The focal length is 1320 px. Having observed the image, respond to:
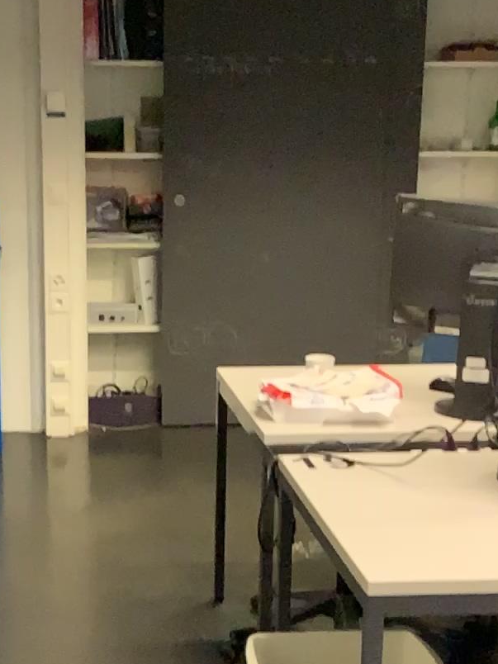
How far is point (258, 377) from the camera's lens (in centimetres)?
371

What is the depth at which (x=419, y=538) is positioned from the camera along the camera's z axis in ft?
8.06

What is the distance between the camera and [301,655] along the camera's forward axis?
9.48 feet

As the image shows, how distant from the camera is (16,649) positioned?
12.0ft
